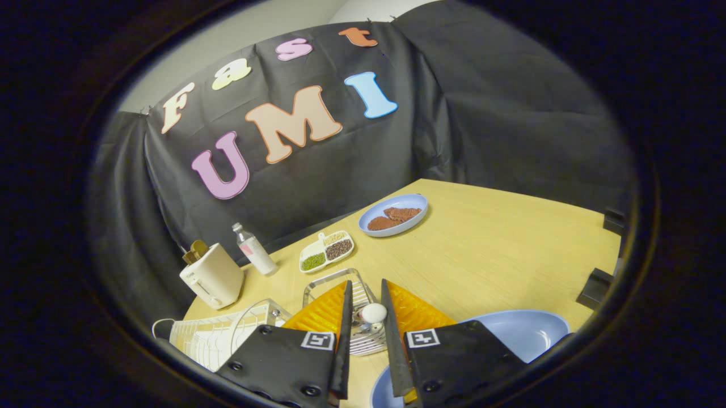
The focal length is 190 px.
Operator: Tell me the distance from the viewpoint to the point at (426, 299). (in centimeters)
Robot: About 25.3 centimeters from the camera.
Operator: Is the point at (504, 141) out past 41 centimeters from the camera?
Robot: yes
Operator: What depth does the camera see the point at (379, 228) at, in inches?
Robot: Close to 20.6 inches.
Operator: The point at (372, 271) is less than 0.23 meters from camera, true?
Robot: no
